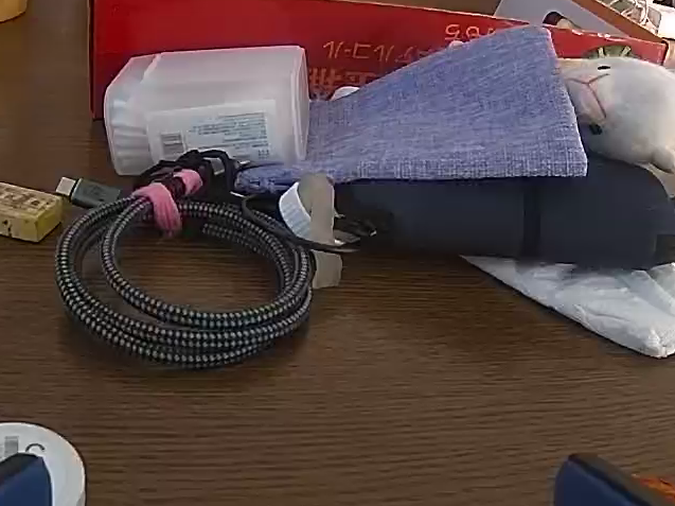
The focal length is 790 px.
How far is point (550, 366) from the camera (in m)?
0.269
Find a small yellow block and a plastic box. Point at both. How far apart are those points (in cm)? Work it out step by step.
Small yellow block: pixel (12, 211), depth ≈ 29.0 cm
Plastic box: pixel (242, 101), depth ≈ 32.1 cm
Difference across the image ≈ 9.9 cm
Depth difference = 32.1 − 29.0 = 3.1 cm
Straight-line distance = √(difference across the image² + depth difference²) = √(9.9² + 3.1²) = 10.4 cm
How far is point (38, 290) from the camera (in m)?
0.270
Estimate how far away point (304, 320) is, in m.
0.274
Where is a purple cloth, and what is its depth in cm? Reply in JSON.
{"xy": [477, 110], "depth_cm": 33.5}
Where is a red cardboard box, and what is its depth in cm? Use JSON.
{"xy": [365, 10], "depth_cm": 38.7}
